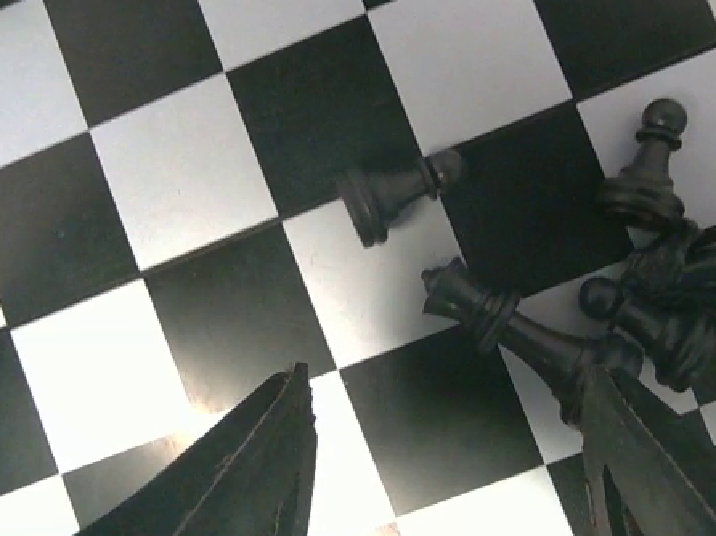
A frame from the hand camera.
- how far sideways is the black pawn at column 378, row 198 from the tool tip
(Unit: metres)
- The lateral offset of the black pawn at column 378, row 198 from the gripper fingertips is 0.013 metres to the left.
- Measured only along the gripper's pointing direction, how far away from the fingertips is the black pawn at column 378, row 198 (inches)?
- The approach depth from the fingertips to the black pawn at column 378, row 198 is about 1.2 inches.
